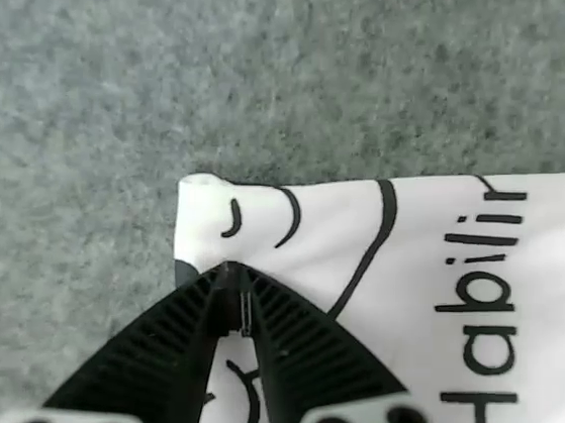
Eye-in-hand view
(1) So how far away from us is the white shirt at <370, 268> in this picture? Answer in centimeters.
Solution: 12.2 centimeters
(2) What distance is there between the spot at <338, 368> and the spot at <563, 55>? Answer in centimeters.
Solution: 9.9 centimeters
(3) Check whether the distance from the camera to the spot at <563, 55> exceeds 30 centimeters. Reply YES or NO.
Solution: NO
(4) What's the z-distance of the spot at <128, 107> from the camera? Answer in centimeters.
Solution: 10.8 centimeters
